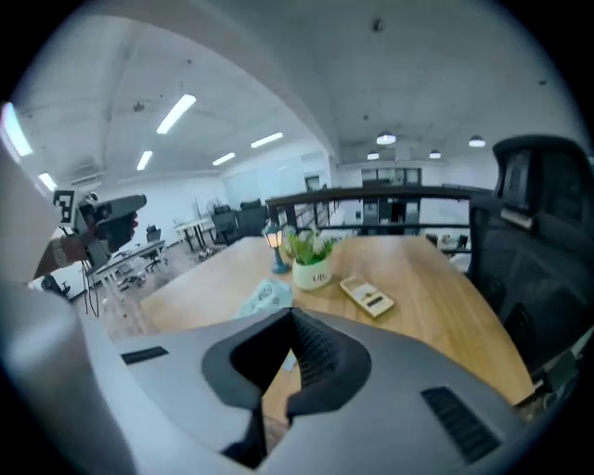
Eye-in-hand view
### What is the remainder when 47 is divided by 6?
The remainder is 5.

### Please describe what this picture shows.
The picture shows a wooden table in an office, bearing a potted plant, a small lantern-shaped lamp, a light blue item and a yellowish rectangular object, with a gripper in the foreground and black chairs nearby.

### I want to know how far the point at pixel x=264, y=296 is from the surface at x=300, y=174.
4.61 metres

### Which of these is closer to the viewer: the surface at x=375, y=149 or the point at pixel x=264, y=296?
the point at pixel x=264, y=296

### Tell me which of the surface at x=289, y=268 and the surface at x=252, y=218 sits nearer to the lens.
the surface at x=289, y=268

### What depth does the camera see the surface at x=402, y=263 at?
0.43 metres

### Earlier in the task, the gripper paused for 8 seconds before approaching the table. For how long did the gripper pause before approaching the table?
8 seconds

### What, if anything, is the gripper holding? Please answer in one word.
Nothing

